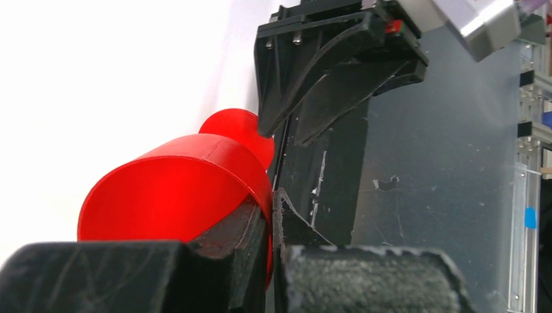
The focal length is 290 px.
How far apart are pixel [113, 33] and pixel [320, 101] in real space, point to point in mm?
275

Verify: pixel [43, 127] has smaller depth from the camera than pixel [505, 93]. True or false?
True

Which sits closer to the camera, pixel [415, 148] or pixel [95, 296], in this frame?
pixel [95, 296]

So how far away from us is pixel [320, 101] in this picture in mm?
263

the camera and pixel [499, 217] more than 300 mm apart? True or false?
True

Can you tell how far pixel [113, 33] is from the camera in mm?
351

